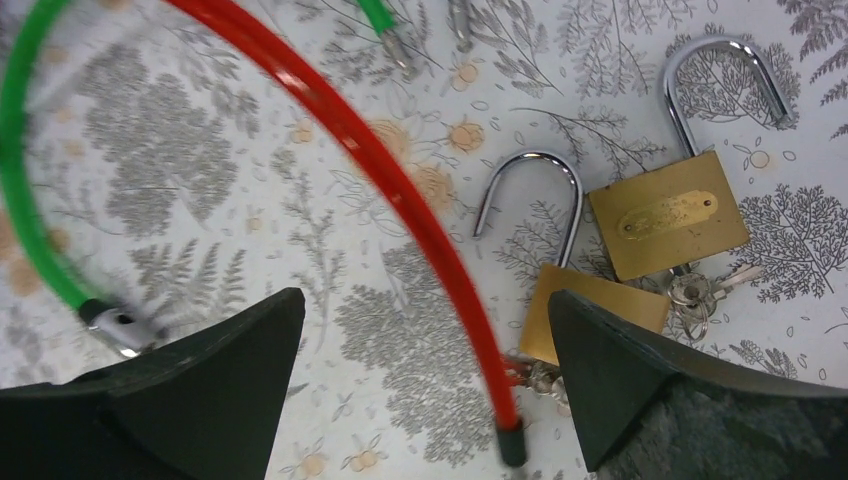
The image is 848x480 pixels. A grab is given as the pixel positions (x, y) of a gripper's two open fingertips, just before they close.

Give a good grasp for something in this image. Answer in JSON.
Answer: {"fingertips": [[587, 182], [649, 338]]}

